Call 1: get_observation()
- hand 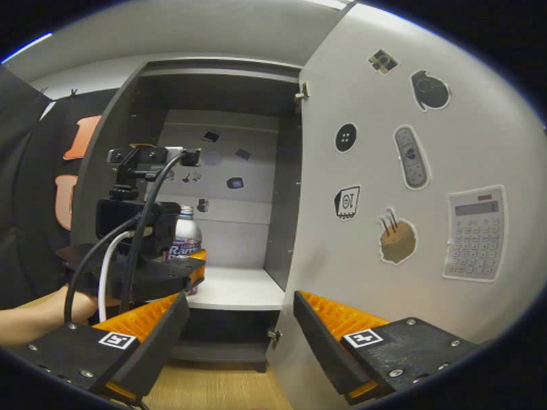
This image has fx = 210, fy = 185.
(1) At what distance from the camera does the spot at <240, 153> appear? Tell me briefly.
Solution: 23.8 in.
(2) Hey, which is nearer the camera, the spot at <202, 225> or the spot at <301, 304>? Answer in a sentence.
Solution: The spot at <301, 304> is nearer.
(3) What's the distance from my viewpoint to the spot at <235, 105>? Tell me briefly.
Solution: About 22.1 in from the camera.
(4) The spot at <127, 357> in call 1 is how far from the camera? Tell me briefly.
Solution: Depth: 1.6 in.
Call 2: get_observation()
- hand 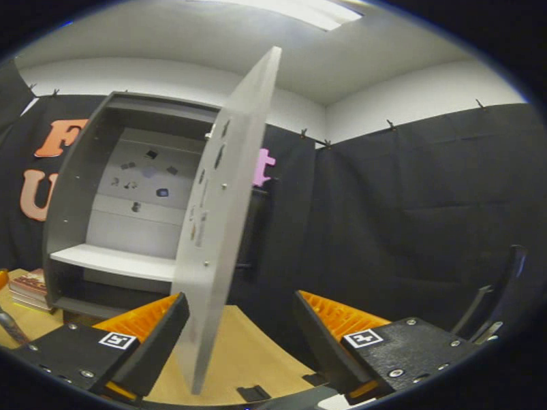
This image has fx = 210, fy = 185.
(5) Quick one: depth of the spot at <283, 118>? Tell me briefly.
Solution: Estimated at 65.0 in.
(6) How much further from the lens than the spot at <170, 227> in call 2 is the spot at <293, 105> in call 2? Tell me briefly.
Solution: by 39.5 in
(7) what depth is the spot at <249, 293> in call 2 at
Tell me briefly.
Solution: About 41.7 in.
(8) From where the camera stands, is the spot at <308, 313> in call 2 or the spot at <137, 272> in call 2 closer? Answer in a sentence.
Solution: The spot at <308, 313> in call 2 is nearer the lens.
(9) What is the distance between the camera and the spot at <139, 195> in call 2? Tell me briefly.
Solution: 27.2 in or so.
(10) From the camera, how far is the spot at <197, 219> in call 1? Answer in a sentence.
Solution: It's about 22.4 in away.
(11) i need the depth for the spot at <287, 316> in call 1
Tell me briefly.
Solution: Somewhere near 12.3 in.
